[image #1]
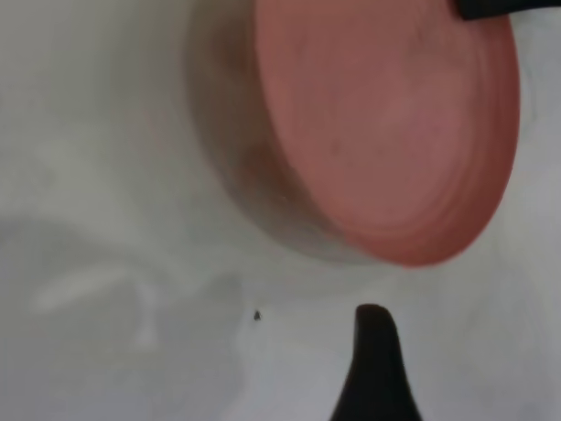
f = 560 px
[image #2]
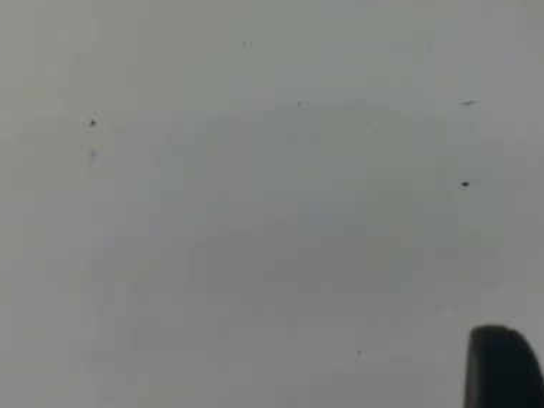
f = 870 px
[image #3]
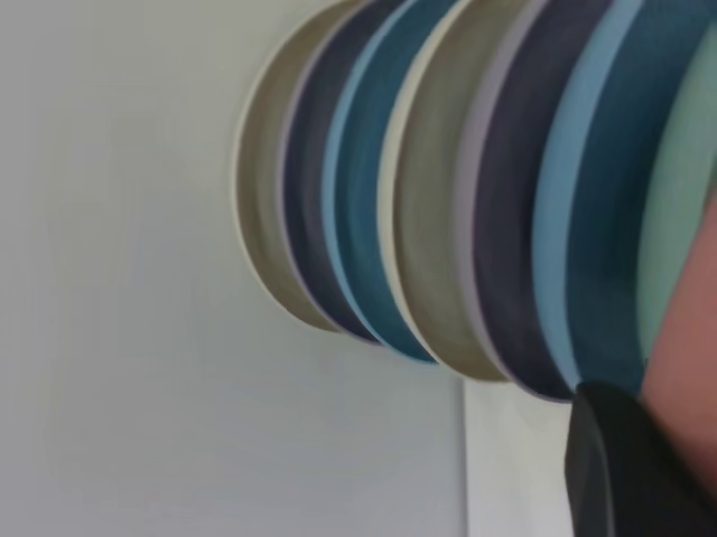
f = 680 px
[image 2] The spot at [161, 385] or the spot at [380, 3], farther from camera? spot at [380, 3]
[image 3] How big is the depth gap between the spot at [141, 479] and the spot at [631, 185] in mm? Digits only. 208
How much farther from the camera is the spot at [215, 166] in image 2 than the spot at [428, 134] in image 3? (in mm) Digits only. 208
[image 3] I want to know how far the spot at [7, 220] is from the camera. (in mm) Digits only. 397
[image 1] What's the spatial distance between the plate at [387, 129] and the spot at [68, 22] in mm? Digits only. 170
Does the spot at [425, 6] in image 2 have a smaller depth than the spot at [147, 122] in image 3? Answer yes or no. no
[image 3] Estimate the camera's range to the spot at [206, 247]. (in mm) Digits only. 446
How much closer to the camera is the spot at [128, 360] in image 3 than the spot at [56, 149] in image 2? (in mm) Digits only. 73
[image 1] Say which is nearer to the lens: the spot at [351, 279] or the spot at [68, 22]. spot at [68, 22]
